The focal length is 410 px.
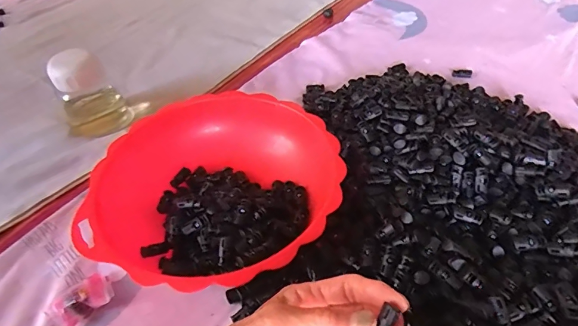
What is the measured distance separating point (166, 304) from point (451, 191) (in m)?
0.297

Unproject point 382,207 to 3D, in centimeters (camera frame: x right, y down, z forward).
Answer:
(9.3, 4.4, 40.3)

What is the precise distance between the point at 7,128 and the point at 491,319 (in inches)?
24.99

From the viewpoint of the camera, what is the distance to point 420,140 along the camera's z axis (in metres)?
0.432

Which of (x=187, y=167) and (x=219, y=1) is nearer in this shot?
(x=187, y=167)

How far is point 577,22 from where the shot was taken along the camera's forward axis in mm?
687

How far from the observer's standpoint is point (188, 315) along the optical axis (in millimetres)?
369

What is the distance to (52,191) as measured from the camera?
1.608 ft

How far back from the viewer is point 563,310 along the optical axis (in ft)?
0.963

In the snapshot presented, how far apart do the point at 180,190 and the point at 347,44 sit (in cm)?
37.4

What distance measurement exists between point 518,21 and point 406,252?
56.6 centimetres

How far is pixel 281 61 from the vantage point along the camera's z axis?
64.5cm

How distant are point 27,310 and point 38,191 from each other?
6.02 inches

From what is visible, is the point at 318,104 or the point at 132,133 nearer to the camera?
the point at 132,133

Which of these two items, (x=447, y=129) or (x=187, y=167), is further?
(x=187, y=167)

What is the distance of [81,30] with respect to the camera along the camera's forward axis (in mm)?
736

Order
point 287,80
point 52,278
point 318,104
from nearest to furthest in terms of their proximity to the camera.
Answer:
1. point 52,278
2. point 318,104
3. point 287,80

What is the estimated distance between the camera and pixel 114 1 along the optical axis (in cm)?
83.9

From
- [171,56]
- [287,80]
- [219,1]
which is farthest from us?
[219,1]

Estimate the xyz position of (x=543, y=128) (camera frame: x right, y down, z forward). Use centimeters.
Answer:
(29.2, -3.9, 46.2)

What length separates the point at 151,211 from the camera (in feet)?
1.462

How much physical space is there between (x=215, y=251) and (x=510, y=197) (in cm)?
28.6

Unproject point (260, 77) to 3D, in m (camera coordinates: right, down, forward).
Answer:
(-0.044, -0.132, 0.620)
